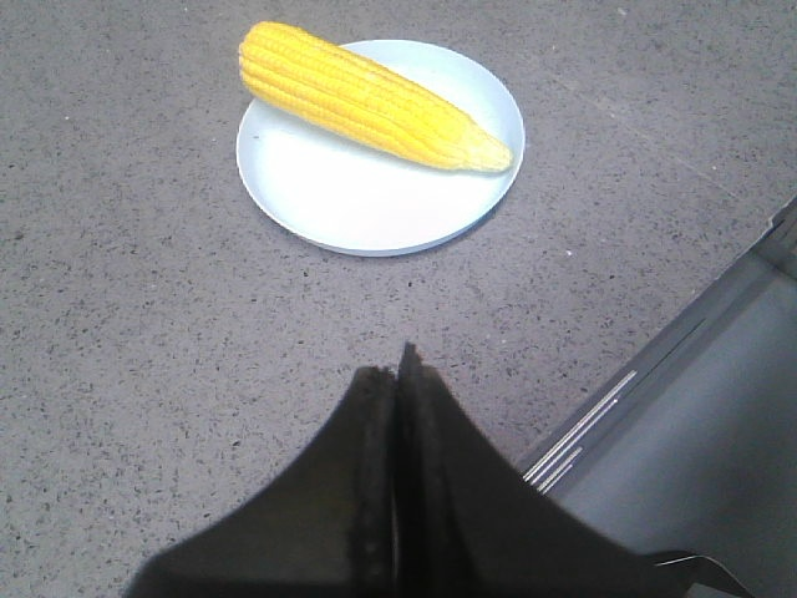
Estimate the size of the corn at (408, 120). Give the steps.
Actual size ≈ 18.2 cm
Edges: (239, 46), (509, 165)
Size in pixels = √((509 - 239)² + (165 - 46)²) = 295 px
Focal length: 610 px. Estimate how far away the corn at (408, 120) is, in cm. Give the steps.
Distance from the camera = focal length · actual size / size in pixels = 610 · 18.2 / 295 = 37.6 cm
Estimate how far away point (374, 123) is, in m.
0.372
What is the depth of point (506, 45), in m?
0.467
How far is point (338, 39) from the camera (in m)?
0.480
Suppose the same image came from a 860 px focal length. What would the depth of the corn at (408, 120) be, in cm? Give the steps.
Distance from the camera = focal length · actual size / size in pixels = 860 · 18.2 / 295 = 53.1 cm
